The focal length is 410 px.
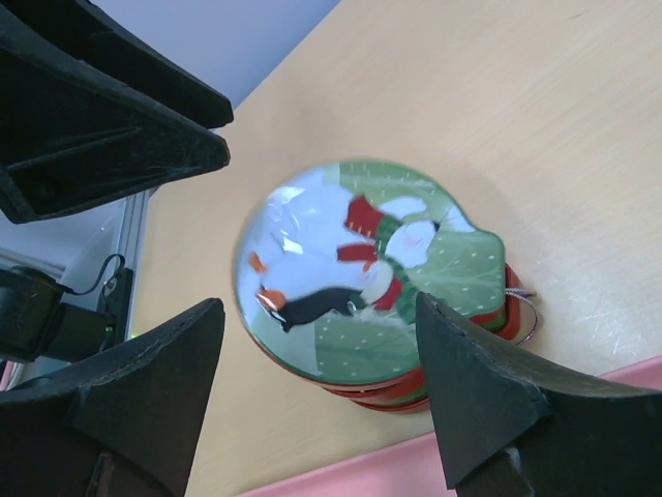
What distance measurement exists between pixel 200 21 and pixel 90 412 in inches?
22.29

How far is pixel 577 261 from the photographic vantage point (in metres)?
0.190

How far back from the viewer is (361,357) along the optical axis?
0.572 ft

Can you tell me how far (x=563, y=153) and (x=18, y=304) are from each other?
0.486 meters

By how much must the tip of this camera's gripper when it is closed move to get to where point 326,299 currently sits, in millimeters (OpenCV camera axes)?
(2, 3, 39)

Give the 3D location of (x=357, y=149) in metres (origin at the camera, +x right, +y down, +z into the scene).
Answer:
(0.020, -0.084, 0.338)

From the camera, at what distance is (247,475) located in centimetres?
26.1

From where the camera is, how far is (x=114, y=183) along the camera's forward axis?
0.172 m

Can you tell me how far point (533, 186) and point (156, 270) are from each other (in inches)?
16.97

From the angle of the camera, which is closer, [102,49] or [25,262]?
[102,49]

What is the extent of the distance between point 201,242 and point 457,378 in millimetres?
396

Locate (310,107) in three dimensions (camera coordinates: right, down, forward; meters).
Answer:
(-0.023, -0.149, 0.422)

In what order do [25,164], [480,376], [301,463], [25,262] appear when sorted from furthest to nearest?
[25,262] > [301,463] > [25,164] > [480,376]

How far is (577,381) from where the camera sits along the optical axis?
0.230 feet

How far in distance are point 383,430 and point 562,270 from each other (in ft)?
0.395

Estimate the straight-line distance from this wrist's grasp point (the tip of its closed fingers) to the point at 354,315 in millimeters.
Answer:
38

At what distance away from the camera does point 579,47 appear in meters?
0.239

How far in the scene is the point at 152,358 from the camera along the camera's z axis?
91 mm

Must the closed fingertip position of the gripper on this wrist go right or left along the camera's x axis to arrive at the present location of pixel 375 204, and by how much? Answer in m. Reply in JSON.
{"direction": "right", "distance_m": 0.027}

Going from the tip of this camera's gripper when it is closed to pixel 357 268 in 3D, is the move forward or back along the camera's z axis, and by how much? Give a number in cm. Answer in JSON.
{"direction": "forward", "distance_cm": 4.3}

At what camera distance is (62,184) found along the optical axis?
16.4cm

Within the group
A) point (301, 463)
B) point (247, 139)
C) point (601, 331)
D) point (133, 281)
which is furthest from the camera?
point (133, 281)

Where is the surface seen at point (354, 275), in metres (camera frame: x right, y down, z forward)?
(0.010, 0.011, 0.191)

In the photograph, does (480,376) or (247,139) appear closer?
(480,376)

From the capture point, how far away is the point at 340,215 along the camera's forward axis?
8.13 inches

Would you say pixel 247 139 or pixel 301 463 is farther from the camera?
pixel 247 139

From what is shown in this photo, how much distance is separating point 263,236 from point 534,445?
6.60 inches
